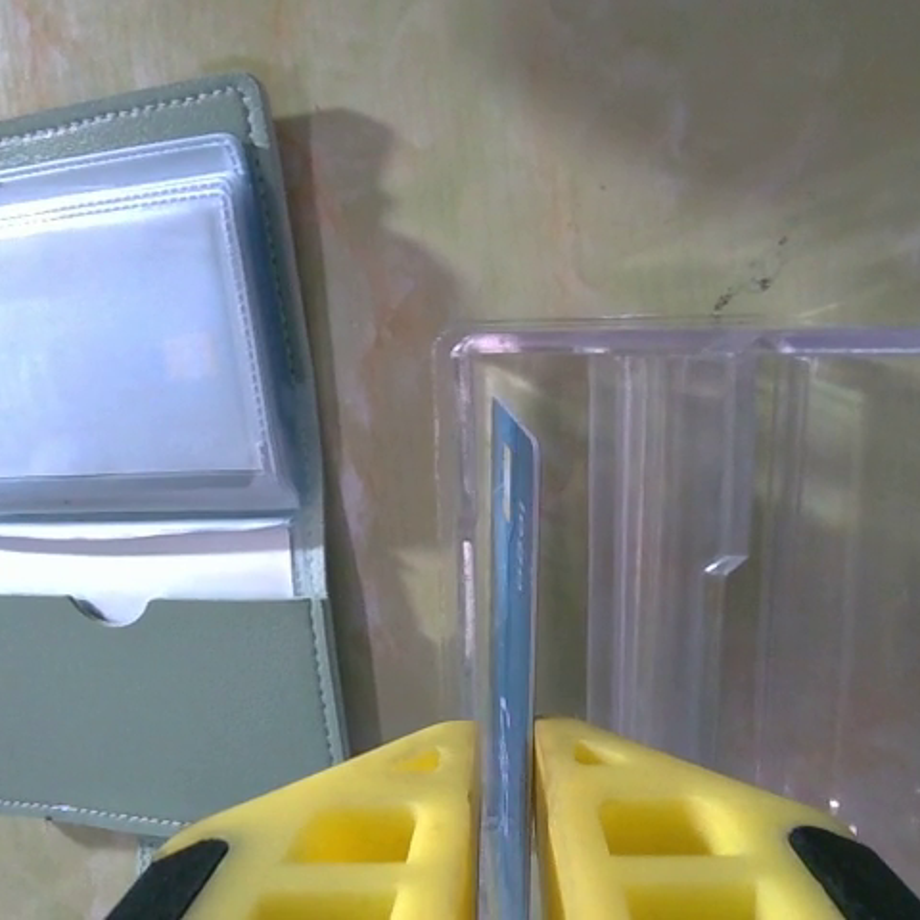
the card holder at <144, 710> horizontal offset from tool tip: 8.0 centimetres left.
forward gap from the jaw tips along the gripper's axis to the card holder at <144, 710>: 5.9 centimetres.
